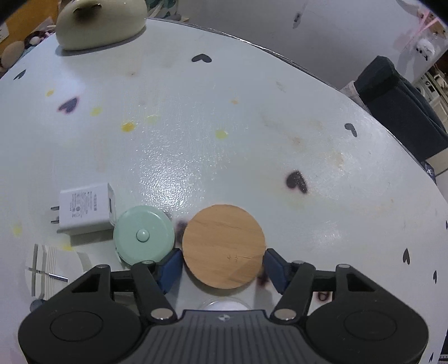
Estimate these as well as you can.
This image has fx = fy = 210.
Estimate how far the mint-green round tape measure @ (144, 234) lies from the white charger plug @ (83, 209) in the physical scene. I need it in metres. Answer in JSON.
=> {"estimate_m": 0.054}
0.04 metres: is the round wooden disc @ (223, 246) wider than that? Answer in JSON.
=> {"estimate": true}
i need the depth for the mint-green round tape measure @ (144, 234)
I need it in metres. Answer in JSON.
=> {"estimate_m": 0.152}
